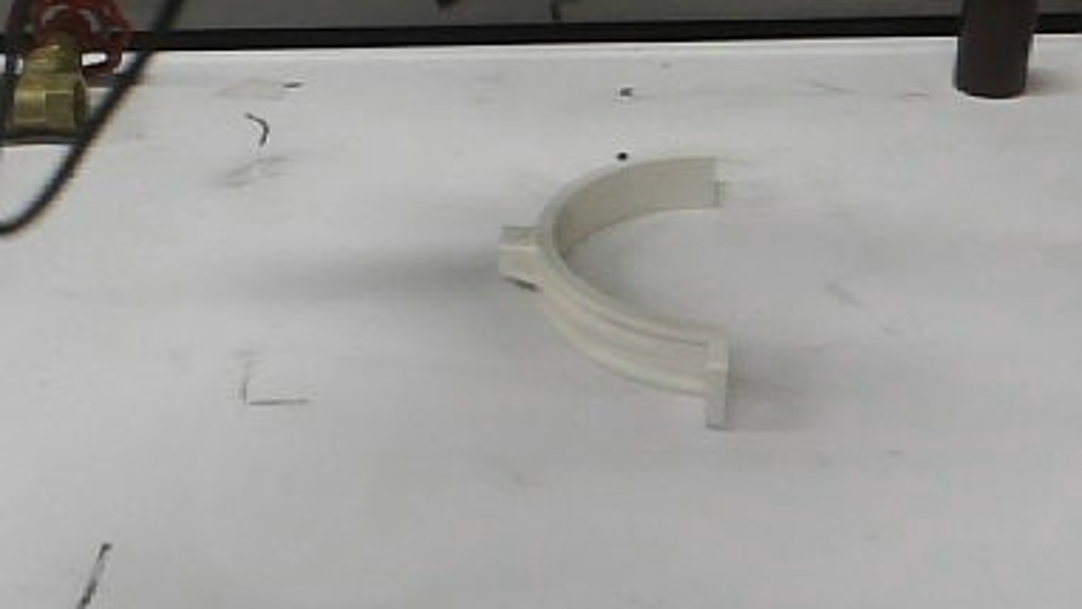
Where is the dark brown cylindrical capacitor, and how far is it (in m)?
(1001, 1), 0.576 m
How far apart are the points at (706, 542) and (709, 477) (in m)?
0.025
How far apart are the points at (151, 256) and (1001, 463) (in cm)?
28.4
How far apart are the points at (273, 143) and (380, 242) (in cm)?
9.8
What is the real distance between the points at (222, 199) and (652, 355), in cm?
19.7
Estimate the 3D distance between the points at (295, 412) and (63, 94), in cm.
22.4
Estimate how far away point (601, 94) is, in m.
0.614
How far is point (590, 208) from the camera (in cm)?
48.5
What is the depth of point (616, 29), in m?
0.667
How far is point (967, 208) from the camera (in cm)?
50.8
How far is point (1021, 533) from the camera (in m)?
0.350
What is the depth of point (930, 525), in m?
0.353
